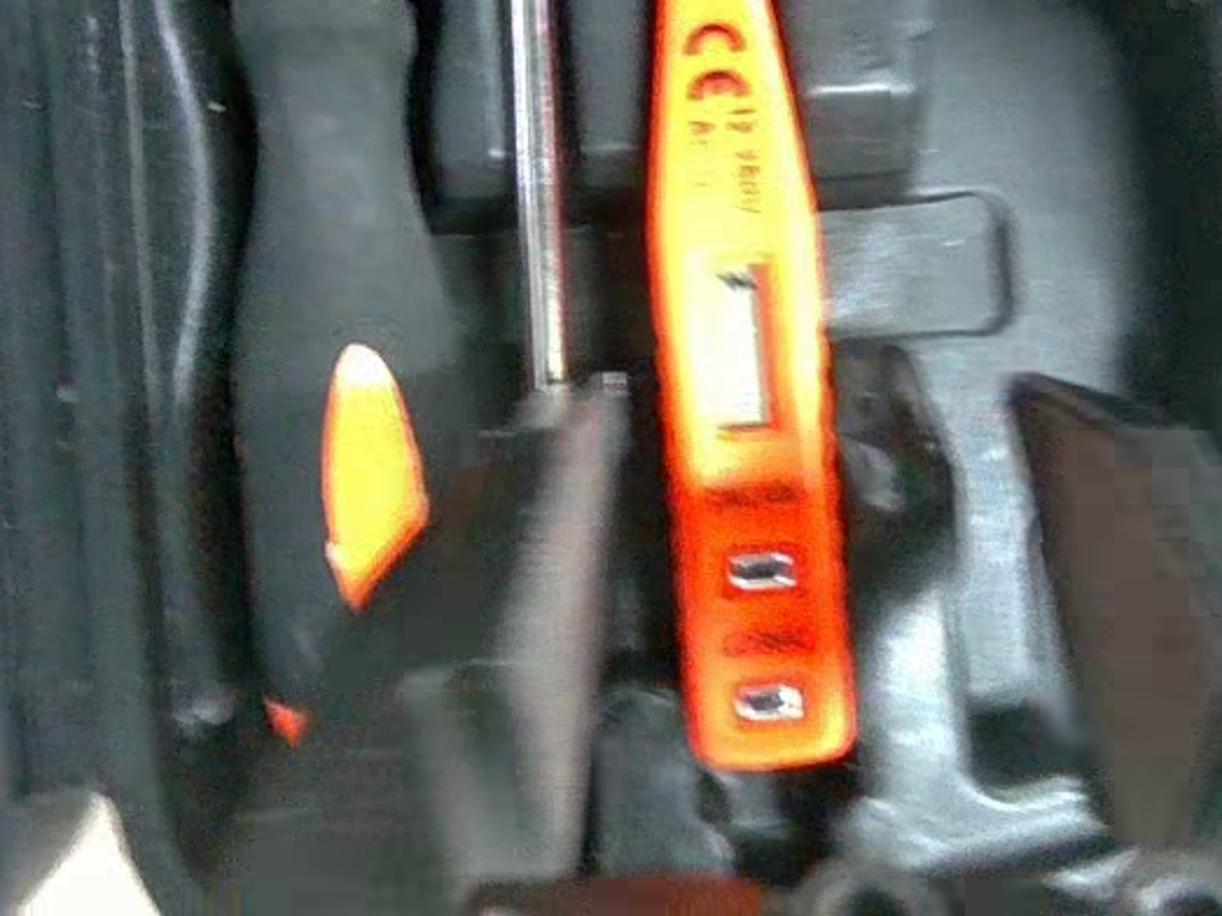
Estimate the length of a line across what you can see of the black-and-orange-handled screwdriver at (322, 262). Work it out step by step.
Actual span ≈ 2.1 cm
Opposite edges: (246, 267), (435, 255)
Span in pixels = √((435 - 246)² + (267 - 255)²) = 189 px
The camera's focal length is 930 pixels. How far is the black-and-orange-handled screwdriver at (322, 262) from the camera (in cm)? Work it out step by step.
Distance from the camera = focal length × actual span / span in pixels = 930 × 2.1 / 189 = 10.3 cm
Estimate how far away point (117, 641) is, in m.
0.104
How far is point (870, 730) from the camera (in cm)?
11.7
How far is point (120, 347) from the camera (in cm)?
10.3
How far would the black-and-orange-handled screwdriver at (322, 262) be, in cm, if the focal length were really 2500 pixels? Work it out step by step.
Distance from the camera = focal length × actual span / span in pixels = 2500 × 2.1 / 189 = 27.8 cm
